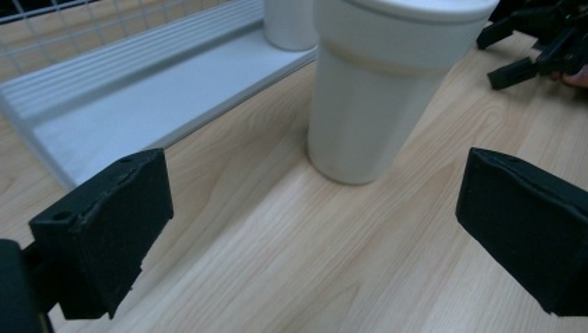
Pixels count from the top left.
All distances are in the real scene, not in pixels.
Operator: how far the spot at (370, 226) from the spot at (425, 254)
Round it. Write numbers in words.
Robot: four centimetres
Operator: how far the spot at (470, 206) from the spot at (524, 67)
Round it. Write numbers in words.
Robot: thirty-two centimetres
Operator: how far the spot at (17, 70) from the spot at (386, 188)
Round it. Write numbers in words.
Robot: thirty-six centimetres
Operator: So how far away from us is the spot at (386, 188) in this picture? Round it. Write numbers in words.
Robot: twenty-four centimetres
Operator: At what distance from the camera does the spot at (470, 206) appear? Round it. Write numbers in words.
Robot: eight centimetres
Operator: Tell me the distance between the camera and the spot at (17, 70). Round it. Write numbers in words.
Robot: twenty-nine centimetres
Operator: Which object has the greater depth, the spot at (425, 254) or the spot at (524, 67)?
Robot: the spot at (524, 67)
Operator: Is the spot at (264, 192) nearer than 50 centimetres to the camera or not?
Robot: yes
